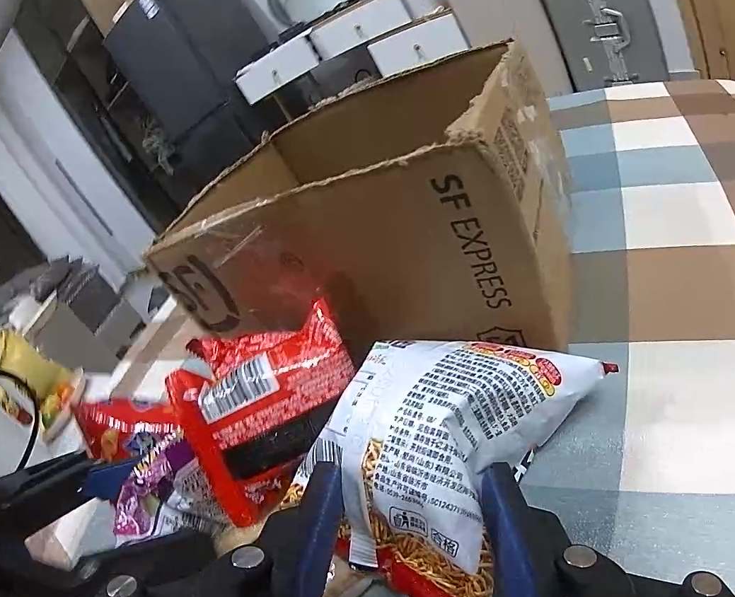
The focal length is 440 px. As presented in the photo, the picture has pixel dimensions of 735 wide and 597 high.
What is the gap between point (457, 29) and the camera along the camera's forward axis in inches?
50.99

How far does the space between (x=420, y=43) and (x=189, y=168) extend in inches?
58.06

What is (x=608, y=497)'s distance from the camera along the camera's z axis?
4.15 inches

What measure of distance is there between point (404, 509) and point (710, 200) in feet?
0.744

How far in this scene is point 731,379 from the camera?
10.9cm

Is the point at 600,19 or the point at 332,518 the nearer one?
the point at 332,518

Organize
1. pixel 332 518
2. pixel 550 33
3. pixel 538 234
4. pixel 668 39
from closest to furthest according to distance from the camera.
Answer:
pixel 332 518 < pixel 538 234 < pixel 550 33 < pixel 668 39

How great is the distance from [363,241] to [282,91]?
200.5 centimetres

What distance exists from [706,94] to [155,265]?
18.11 inches

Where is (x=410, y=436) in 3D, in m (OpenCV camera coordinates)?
(0.009, 0.030, 0.091)

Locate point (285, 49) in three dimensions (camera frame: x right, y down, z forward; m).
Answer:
(-0.350, -1.021, 1.541)

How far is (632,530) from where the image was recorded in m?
0.094

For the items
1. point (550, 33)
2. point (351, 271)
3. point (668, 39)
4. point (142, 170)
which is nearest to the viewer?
point (351, 271)

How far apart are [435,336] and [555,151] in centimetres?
12.6

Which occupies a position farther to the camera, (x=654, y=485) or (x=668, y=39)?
(x=668, y=39)

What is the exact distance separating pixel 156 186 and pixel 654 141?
2911 mm

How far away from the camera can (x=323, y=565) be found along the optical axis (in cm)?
7.7

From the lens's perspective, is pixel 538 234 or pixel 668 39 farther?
pixel 668 39

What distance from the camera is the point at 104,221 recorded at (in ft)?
9.678

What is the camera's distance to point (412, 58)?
143.4 centimetres

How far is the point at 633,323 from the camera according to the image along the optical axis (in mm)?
150

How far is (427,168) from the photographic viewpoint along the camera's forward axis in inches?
4.41

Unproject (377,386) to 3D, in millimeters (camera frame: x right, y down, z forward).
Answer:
(2, 22, 107)
